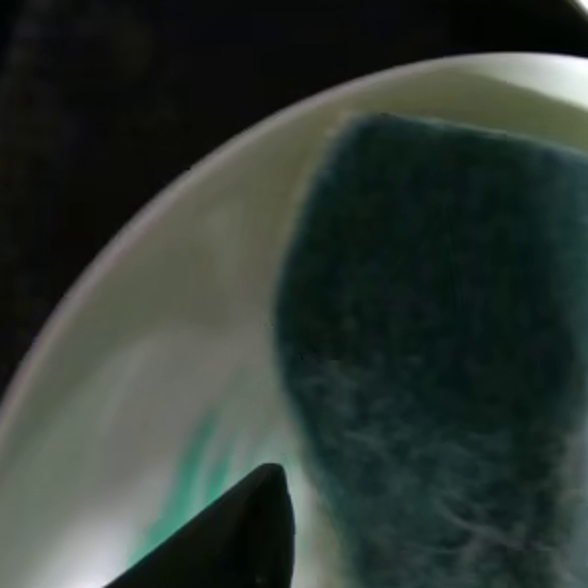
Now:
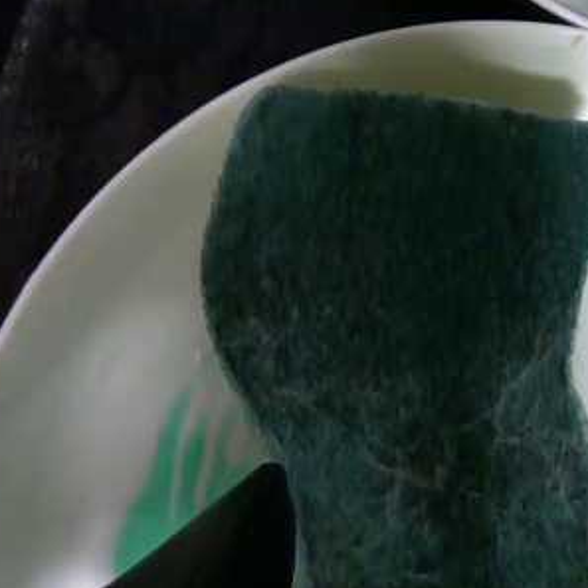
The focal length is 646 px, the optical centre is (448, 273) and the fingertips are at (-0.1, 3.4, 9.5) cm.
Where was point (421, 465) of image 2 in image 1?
[500, 521]
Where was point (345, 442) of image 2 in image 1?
[419, 492]
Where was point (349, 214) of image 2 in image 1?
[451, 261]
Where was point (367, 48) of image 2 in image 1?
[455, 71]
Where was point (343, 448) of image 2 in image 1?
[416, 498]
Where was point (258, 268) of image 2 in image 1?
[341, 307]
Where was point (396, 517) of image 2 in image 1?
[470, 571]
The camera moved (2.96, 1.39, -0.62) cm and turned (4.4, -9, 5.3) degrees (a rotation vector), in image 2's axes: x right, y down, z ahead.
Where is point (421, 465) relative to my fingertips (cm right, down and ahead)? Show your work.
In image 1: (500, 521)
Lens distortion: small
Without the rotation = (500, 521) rotated by (-4.4, 9, -5.3) degrees = (635, 577)
Parallax in x = 635 - 421 = 214 px
Pixels from centre = 635 - 448 = 187 px
Depth = (focal length * move right - pixels from centre * move ahead) / parallax = (646 * 2.96 - 187 * (-0.62)) / 214 = (1912.16 - (-115.94)) / 214 = 2028.1 / 214 = 9.5 cm
Right of the camera = (x - centre x) * depth / focal length = (421 - 448) * 9.5 / 646 = -0.4 cm
Down from the camera = (y - centre y) * depth / focal length = (465 - 273) * 9.5 / 646 = 2.8 cm
Offset = (right, down, depth) - fingertips = (-0.4, 2.8, 9.5) - (-0.1, 3.4, 9.5) = (-0.3, -0.6, 0.0) cm
Is that point where the fingertips would close? yes
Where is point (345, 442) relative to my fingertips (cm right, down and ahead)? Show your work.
In image 1: (419, 492)
Lens distortion: small
Without the rotation = (419, 492) rotated by (-4.4, 9, -5.3) degrees = (545, 548)
Parallax in x = 545 - 345 = 200 px
Pixels from centre = 545 - 448 = 97 px
Depth = (focal length * move right - pixels from centre * move ahead) / parallax = (646 * 2.96 - 97 * (-0.62)) / 200 = (1912.16 - (-60.14)) / 200 = 1972.3 / 200 = 9.9 cm
Right of the camera = (x - centre x) * depth / focal length = (345 - 448) * 9.9 / 646 = -1.6 cm
Down from the camera = (y - centre y) * depth / focal length = (442 - 273) * 9.9 / 646 = 2.6 cm
Offset = (right, down, depth) - fingertips = (-1.6, 2.6, 9.9) - (-0.1, 3.4, 9.5) = (-1.5, -0.8, 0.4) cm
Is that point where the fingertips would close? maybe
